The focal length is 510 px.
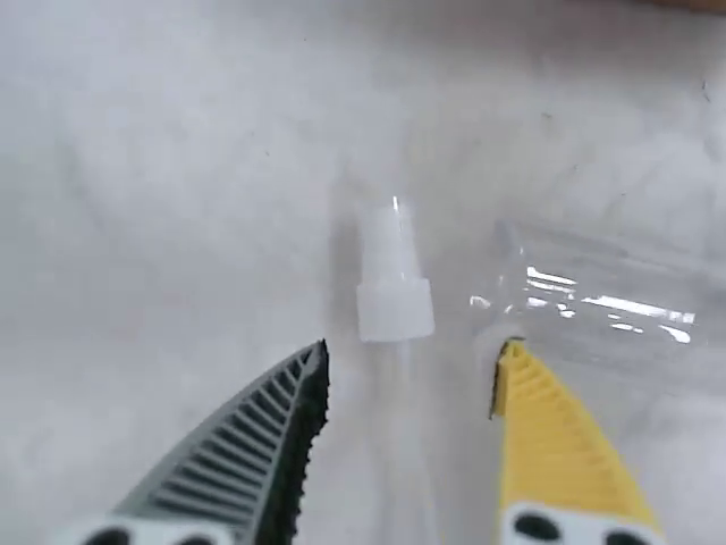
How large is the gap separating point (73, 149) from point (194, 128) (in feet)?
0.12

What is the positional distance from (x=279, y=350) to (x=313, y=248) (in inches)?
1.37

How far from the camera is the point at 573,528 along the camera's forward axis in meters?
0.07

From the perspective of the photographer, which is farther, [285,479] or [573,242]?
[573,242]

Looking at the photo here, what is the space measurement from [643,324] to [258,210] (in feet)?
0.43

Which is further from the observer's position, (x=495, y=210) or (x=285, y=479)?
(x=495, y=210)

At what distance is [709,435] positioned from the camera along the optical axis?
0.568 feet

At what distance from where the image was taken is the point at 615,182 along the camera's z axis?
17.0 centimetres

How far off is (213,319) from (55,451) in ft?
0.21

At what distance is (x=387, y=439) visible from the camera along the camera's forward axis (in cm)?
17.0

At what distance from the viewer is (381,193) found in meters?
0.17

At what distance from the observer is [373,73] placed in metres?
0.17

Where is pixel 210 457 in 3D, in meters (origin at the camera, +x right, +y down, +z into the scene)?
(-0.027, 0.032, 0.091)

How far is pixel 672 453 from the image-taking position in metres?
0.17

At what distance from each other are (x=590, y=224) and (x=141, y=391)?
155mm

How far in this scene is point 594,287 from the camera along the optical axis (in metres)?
0.17

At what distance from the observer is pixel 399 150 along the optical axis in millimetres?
170

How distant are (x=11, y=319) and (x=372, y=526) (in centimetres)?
13.2

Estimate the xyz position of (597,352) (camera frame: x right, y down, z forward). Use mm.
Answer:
(77, 26, 170)

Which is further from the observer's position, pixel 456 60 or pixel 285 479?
pixel 456 60

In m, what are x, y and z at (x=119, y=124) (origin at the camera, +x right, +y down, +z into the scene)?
(-0.078, -0.047, 0.163)
